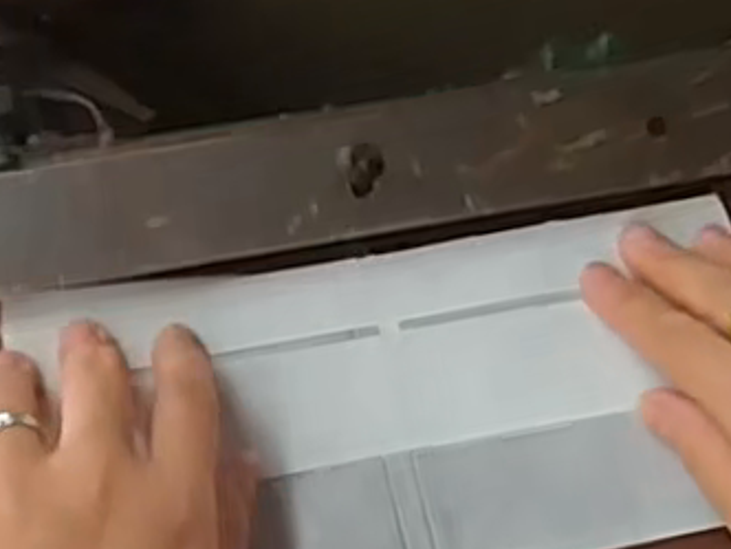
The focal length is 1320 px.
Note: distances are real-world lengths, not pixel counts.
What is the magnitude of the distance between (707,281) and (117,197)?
0.17m

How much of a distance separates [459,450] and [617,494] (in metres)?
0.04

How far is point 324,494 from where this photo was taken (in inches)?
14.00

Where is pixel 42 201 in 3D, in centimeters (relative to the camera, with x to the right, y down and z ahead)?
(-9.2, -2.1, 37.2)

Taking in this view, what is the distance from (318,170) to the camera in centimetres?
38.5

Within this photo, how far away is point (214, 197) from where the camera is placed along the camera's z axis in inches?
15.00

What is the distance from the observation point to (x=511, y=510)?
35.7 centimetres

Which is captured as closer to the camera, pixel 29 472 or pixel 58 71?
pixel 29 472

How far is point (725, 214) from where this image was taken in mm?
403

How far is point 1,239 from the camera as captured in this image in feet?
1.22

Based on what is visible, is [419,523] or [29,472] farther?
[419,523]

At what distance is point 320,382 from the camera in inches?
14.61

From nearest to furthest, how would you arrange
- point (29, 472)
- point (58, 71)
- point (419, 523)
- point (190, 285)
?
point (29, 472) → point (419, 523) → point (190, 285) → point (58, 71)

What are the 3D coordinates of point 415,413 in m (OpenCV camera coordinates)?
(0.013, 0.038, 0.368)

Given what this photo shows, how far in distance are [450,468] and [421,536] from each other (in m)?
0.02

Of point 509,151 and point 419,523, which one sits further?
point 509,151

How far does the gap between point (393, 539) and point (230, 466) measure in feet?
0.15

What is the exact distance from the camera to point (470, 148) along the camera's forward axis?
0.39 meters

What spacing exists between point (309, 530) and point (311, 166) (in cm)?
10.5

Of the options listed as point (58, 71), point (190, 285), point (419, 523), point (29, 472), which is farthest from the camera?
point (58, 71)

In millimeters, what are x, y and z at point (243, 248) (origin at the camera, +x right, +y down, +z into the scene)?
(-36, -8, 383)

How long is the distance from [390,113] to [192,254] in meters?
0.07

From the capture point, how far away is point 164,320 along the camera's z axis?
381 millimetres
